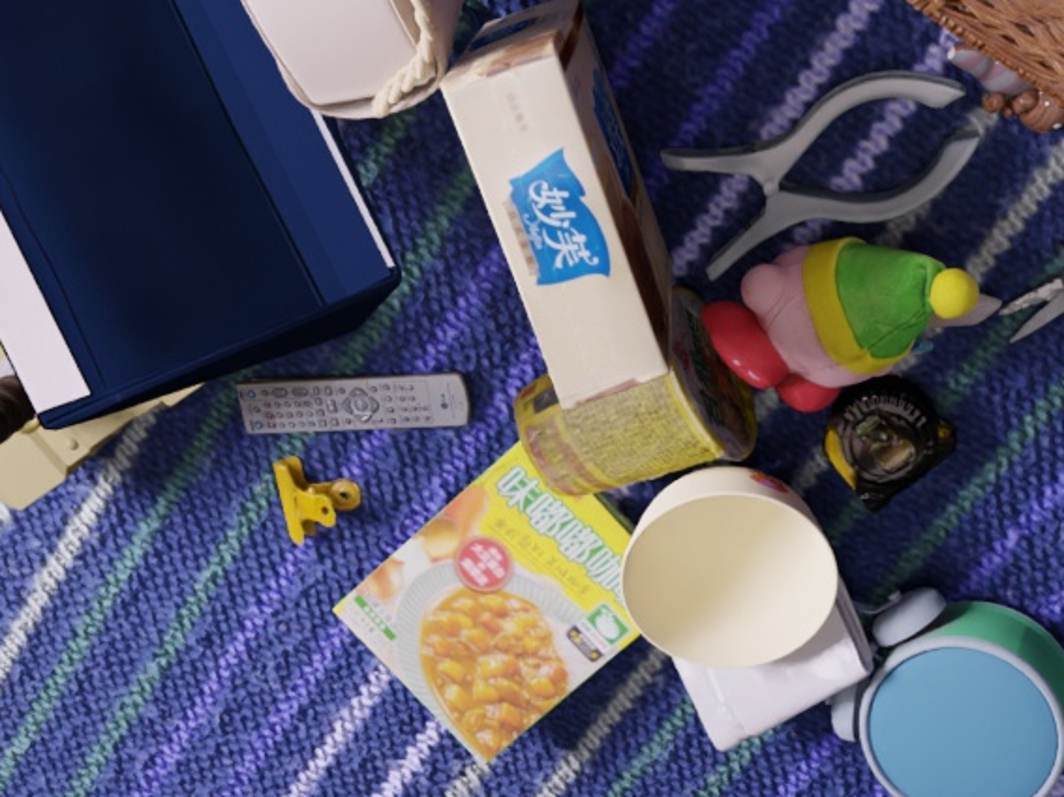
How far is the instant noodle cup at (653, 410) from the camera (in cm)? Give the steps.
Edge pixels: (539, 471), (725, 364)
Real size: about 11.7 cm
Apparent size = sqrt((725 - 539)^2 + (471 - 364)^2) = 215 px
Focal length: about 1720 px
Distance from the camera = focal length * real size / apparent size = 1720 * 11.7 / 215 = 93.6 cm
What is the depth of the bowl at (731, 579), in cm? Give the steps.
Edge pixels: (621, 574), (839, 574)
Real size: about 12.1 cm
Apparent size = 839 - 621 = 218 px
Distance from the camera = focal length * real size / apparent size = 1720 * 12.1 / 218 = 95.5 cm
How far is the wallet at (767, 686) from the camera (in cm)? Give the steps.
Edge pixels: (693, 706), (866, 627)
Real size: about 11.1 cm
Apparent size = sqrt((866 - 693)^2 + (706 - 627)^2) = 190 px
Distance from the camera = focal length * real size / apparent size = 1720 * 11.1 / 190 = 100.5 cm
